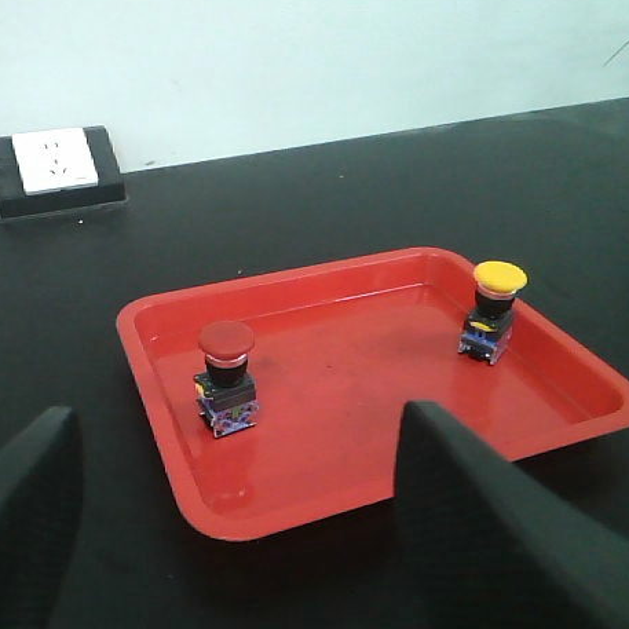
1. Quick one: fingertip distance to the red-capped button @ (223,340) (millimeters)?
Roughly 333 mm.
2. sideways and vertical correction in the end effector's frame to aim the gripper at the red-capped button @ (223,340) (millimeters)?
Left 11 mm; down 132 mm.
